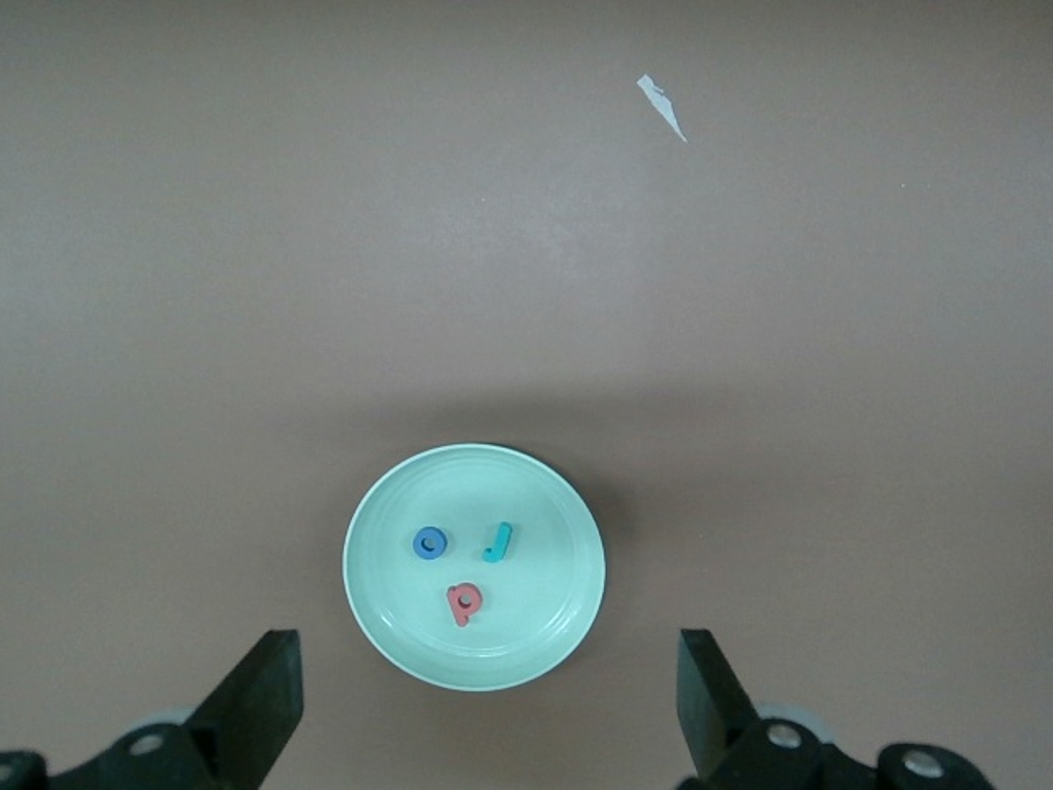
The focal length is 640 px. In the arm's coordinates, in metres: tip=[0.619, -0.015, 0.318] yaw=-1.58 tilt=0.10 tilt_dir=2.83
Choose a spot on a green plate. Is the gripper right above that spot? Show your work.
Green plate: at (458, 489)
Spot straight below the gripper: (530, 405)
Error right in the image ≈ -0.057 m
Error up in the image ≈ -0.064 m
Image right, in the arm's axes = (cos(yaw), sin(yaw)) = (cos(-1.58), sin(-1.58)) = (-0.009, -1.000)
Image up, in the arm's axes = (-sin(yaw), cos(yaw)) = (1.000, -0.009)
Move = error right × image right + error up × image up = -0.057 × (-0.009, -1.000) + (-0.064) × (1.000, -0.009) = (-0.063, 0.058) m
Target = tip + move = (0.619, -0.015) + (-0.063, 0.058) = (0.556, 0.043) m
Length of the move = √((-0.063)² + 0.058²) = 0.086 m
Lined up (within 0.02 m)? 0.086 ≥ 0.02, so no
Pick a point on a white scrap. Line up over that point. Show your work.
White scrap: at (655, 94)
Spot straight below the gripper: (530, 405)
Error right in the image ≈ 0.093 m
Error up in the image ≈ 0.221 m
Image right, in the arm's axes = (cos(yaw), sin(yaw)) = (cos(-1.58), sin(-1.58)) = (-0.009, -1.000)
Image up, in the arm's axes = (-sin(yaw), cos(yaw)) = (1.000, -0.009)
Move = error right × image right + error up × image up = 0.093 × (-0.009, -1.000) + 0.221 × (1.000, -0.009) = (0.220, -0.095) m
Target = tip + move = (0.619, -0.015) + (0.220, -0.095) = (0.839, -0.110) m
Length of the move = √(0.220² + (-0.095)²) = 0.240 m
Lined up before moving (within 0.02 m)? 0.240 ≥ 0.02, so no
